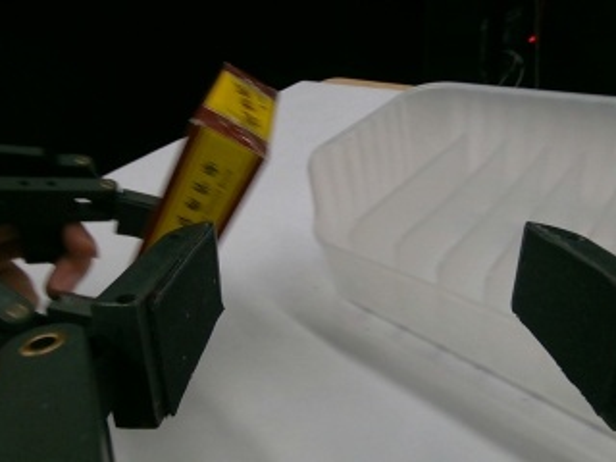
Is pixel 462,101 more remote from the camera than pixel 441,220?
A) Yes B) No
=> A
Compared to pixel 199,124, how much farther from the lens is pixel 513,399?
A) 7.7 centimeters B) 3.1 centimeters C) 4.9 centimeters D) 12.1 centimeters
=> C
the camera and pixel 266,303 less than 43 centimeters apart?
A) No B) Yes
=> B
